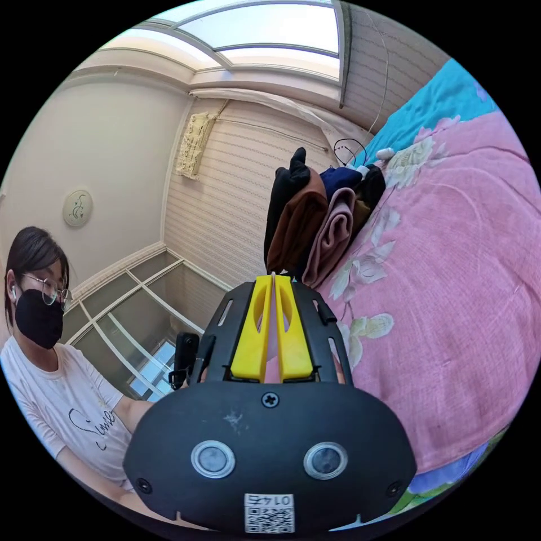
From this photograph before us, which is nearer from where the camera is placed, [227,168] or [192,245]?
[227,168]

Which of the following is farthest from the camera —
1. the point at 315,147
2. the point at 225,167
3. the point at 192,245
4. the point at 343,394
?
the point at 192,245

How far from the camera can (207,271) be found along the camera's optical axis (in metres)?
3.336

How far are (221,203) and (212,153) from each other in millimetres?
903

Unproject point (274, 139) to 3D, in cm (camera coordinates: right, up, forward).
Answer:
(6.3, 194.1, 172.4)

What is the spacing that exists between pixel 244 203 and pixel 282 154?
0.966 m

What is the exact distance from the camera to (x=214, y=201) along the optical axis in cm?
247.9

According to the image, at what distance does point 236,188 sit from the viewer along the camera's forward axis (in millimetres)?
2274

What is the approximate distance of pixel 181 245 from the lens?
3.171 meters

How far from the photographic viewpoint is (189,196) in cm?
252.4

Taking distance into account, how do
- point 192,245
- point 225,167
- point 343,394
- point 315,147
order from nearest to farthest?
point 343,394 < point 315,147 < point 225,167 < point 192,245

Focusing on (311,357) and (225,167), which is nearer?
(311,357)

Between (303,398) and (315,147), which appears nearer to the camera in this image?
(303,398)

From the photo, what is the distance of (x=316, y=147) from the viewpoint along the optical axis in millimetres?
1652

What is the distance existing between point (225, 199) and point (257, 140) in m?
1.092

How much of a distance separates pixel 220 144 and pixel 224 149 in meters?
0.116

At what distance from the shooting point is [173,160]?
208.2 centimetres

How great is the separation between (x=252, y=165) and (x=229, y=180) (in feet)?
1.487

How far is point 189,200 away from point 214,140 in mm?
1211

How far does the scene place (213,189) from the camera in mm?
2360

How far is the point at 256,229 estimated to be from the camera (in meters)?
2.559

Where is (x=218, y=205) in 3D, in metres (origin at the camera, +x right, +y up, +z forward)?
(-0.887, 1.244, 2.510)

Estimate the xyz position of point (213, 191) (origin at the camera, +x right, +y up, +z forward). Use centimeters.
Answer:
(-97.4, 147.2, 239.1)
